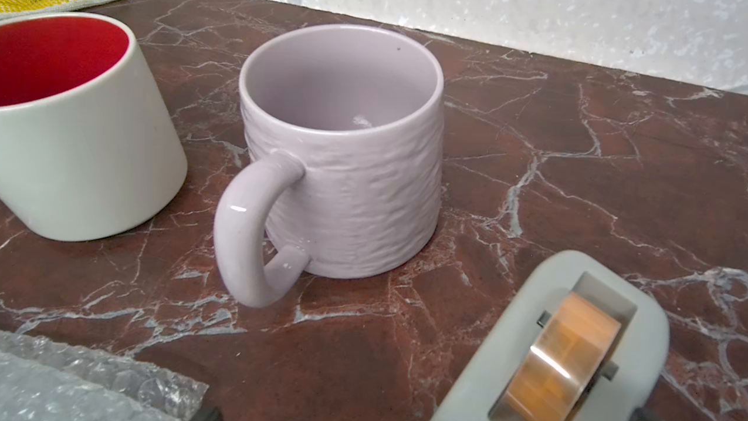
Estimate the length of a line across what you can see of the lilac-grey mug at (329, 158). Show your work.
Real size ≈ 12.3 cm
Edges: (325, 276), (334, 24)
Size in pixels = √((334 − 325)² + (276 − 24)²) = 252 px
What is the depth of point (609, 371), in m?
0.136
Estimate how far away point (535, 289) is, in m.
0.156
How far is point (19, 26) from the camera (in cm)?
19.9
